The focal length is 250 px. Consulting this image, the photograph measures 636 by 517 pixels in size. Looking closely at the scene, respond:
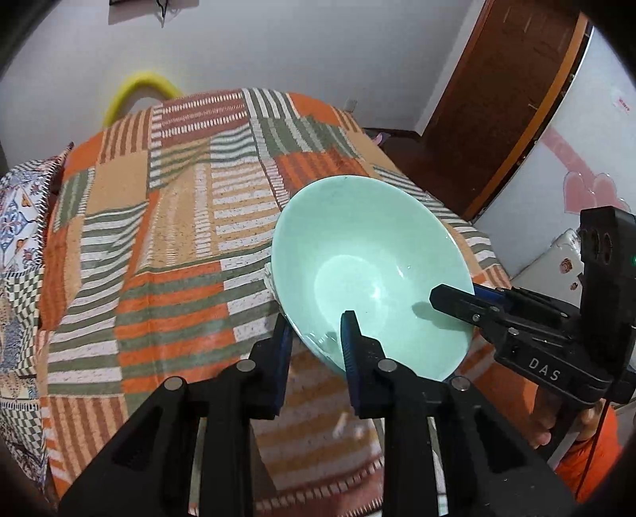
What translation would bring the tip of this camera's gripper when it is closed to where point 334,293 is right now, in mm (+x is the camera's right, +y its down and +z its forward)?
(11, -11, 32)

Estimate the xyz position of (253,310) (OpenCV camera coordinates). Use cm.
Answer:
(-5.2, 4.3, 18.7)

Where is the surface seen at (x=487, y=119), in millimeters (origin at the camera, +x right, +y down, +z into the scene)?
(1229, -1003, 1249)

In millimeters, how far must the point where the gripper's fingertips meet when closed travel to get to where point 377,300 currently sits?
58

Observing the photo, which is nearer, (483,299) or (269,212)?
(483,299)

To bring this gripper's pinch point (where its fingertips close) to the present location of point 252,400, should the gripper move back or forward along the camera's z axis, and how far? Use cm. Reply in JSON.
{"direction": "back", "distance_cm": 6.4}

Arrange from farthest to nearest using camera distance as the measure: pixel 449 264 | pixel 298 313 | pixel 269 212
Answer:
pixel 269 212, pixel 449 264, pixel 298 313

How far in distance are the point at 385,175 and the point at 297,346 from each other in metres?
0.345

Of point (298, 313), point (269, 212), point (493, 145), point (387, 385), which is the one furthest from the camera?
point (493, 145)

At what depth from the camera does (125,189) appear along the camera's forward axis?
0.972 ft

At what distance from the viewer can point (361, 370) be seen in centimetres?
7.7

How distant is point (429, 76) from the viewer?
142.0 cm

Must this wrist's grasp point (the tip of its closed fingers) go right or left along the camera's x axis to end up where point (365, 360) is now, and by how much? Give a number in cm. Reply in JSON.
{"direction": "right", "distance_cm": 1.7}

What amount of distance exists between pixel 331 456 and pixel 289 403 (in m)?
0.050

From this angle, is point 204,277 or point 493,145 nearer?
point 204,277

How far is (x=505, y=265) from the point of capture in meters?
1.072

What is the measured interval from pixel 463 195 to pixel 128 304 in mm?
1993

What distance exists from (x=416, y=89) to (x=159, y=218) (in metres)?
2.061

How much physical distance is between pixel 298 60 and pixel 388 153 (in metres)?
0.935

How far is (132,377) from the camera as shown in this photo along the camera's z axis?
0.448 feet

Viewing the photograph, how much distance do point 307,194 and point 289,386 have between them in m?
0.131

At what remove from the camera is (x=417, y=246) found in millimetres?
179

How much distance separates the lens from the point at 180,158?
0.338 m

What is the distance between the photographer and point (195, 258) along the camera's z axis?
213 millimetres

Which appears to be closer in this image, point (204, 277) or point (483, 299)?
point (483, 299)

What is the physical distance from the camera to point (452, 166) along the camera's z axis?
169.2cm

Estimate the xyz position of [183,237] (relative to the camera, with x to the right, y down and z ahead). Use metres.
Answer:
(-0.141, -0.021, 0.227)
